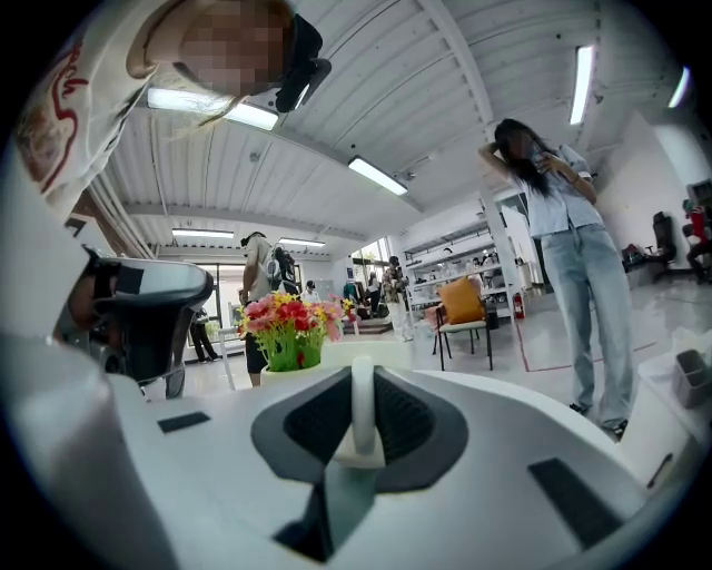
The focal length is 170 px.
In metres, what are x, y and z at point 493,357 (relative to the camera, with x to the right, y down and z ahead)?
(1.463, 0.804, 1.476)

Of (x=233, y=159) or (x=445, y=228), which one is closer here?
(x=233, y=159)

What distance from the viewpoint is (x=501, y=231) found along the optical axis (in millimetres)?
2494

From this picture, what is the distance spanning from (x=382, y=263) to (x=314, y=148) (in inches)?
176.61

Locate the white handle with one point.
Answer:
[362,406]

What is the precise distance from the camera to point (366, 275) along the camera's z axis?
5.65 meters

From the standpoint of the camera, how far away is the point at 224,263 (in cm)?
410.3

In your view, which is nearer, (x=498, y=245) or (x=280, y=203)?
(x=498, y=245)

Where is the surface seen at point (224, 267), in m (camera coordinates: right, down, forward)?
(-4.013, -0.505, 4.148)

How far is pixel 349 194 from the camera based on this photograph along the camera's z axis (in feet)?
10.03

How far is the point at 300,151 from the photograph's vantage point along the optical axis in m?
1.88

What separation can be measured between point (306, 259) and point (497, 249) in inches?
199.95

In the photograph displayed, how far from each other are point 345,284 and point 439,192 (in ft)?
13.20

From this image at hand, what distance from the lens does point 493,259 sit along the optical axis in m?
2.83

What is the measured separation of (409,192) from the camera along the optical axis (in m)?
3.24

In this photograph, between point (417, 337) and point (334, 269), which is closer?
point (417, 337)

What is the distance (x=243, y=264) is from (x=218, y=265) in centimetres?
73.4

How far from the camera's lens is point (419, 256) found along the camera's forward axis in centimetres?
434.9
